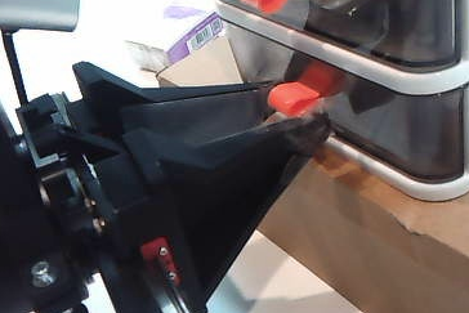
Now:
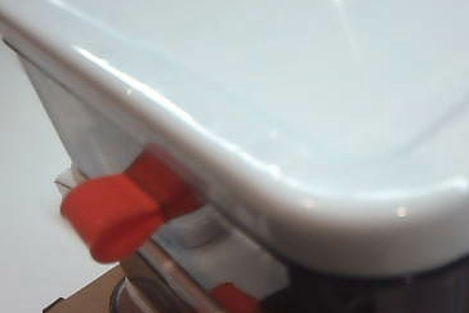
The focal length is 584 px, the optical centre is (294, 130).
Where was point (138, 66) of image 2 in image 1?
out of view
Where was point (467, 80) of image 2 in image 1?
out of view
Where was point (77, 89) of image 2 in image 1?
out of view
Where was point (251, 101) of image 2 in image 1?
out of view
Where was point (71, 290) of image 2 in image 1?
hidden
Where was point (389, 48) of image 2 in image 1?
out of view
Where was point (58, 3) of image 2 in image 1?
out of view
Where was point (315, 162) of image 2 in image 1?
out of view
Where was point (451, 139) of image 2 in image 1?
out of view
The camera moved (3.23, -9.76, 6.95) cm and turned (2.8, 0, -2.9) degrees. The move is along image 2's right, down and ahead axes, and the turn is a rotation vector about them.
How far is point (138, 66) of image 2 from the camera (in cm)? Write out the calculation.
In image 1: out of view, so can't triangulate
Depth ≈ 9.5 cm
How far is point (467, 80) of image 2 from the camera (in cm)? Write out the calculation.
In image 1: out of view, so can't triangulate
Depth ≈ 8.0 cm
